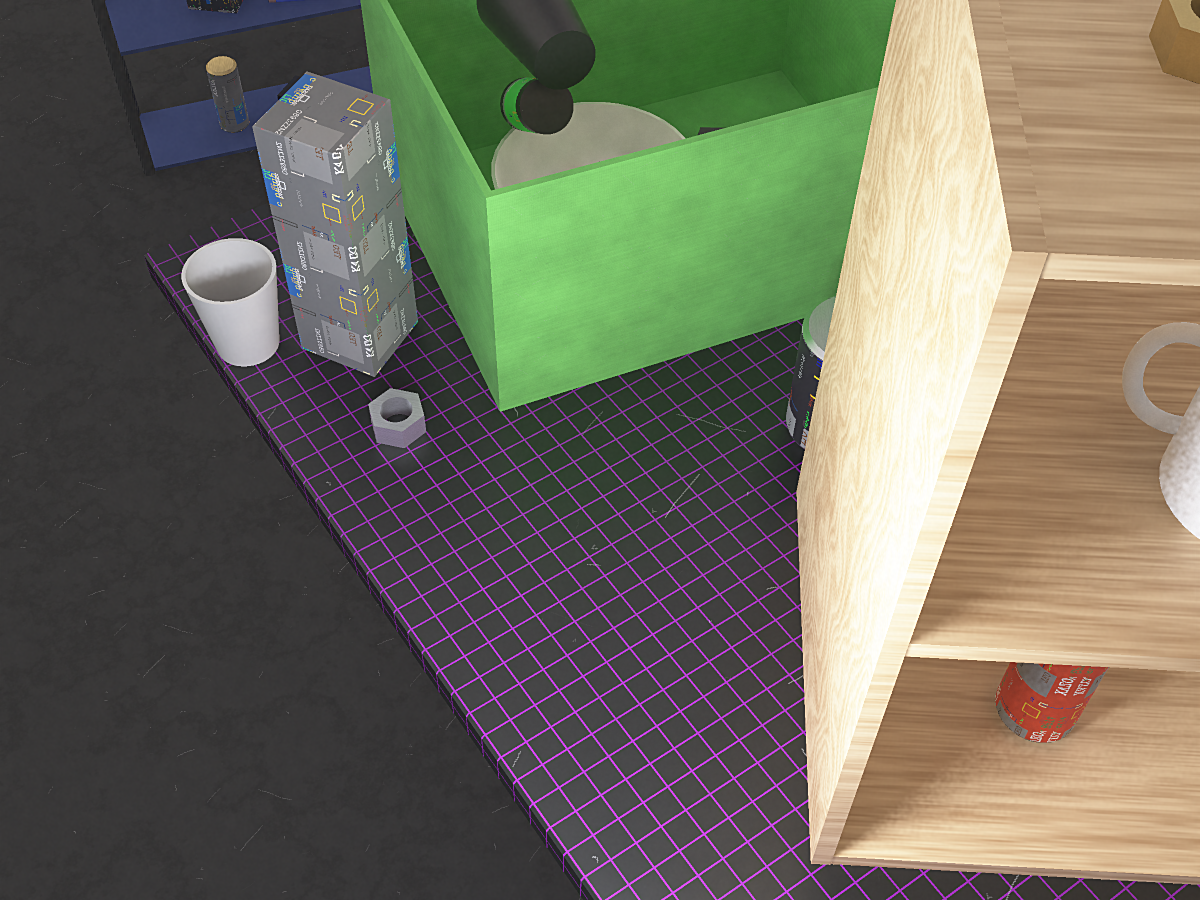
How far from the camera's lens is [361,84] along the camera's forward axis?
2711mm

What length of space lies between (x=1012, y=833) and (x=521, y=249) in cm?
49.8

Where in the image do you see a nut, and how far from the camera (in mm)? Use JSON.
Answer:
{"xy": [395, 406], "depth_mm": 1109}

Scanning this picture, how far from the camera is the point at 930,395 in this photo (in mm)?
605

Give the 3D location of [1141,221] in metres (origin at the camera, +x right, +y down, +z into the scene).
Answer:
(0.185, -0.078, 0.494)

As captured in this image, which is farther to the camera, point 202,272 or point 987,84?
point 202,272

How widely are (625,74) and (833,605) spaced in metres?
0.636

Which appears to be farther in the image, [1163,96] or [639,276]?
[639,276]

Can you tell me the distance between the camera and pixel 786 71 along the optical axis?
53.95 inches

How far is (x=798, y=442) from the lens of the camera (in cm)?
109.6

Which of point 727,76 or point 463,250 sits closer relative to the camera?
point 463,250

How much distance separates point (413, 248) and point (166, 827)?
951 mm

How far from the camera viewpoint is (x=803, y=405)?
1064mm

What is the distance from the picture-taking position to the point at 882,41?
1.189 meters

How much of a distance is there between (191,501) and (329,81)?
4.041 feet

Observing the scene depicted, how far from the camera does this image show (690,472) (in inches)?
42.74

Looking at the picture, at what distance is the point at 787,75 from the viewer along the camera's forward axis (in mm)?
1371

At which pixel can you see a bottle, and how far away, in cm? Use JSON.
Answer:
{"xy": [536, 106], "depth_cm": 112.0}

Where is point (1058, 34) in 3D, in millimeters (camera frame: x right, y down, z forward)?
(178, -161, 559)
